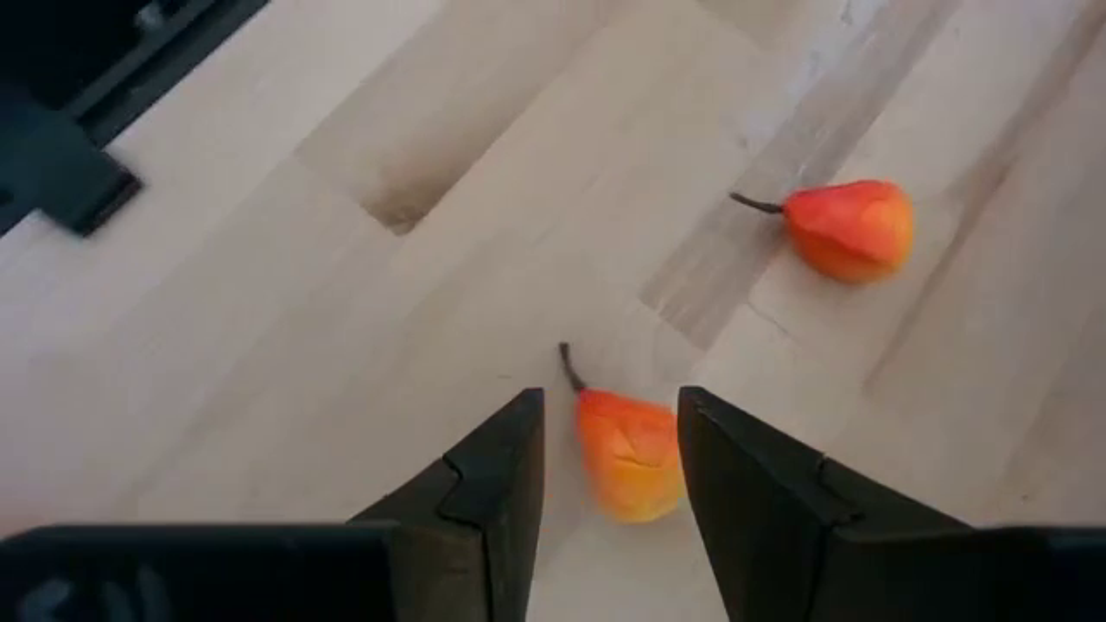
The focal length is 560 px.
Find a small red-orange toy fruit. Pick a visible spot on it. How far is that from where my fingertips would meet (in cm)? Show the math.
Where the fingertips would meet: at (611, 409), depth ~ 10.9 cm
Small red-orange toy fruit: at (851, 222), depth ~ 15.8 cm
Ahead = object depth - fingertip depth = 15.8 - 10.9 = 4.9 cm
Right of the fingertips ~ 7.3 cm
Down from the fingertips ~ -4.5 cm
Straight-line distance = sqrt(ahead**2 + right**2 + down**2) = sqrt(4.9**2 + 7.3**2 + (-4.5)**2) = 9.9 cm
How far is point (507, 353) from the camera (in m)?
0.164
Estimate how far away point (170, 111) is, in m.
0.174
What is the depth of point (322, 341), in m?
0.161
